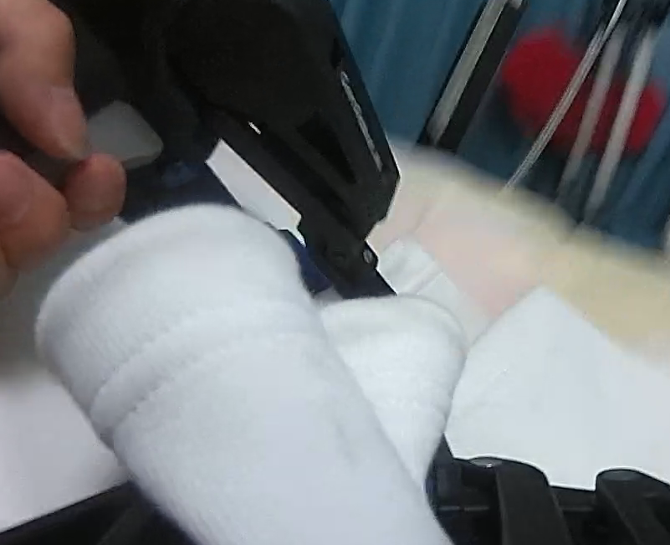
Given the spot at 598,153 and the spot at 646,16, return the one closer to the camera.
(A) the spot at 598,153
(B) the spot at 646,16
B
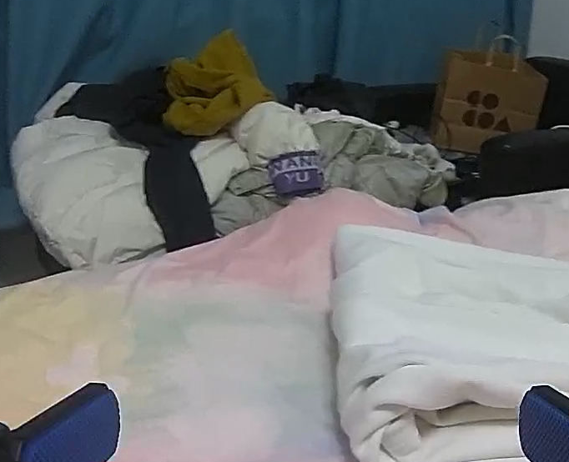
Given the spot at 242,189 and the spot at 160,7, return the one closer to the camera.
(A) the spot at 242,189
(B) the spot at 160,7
A
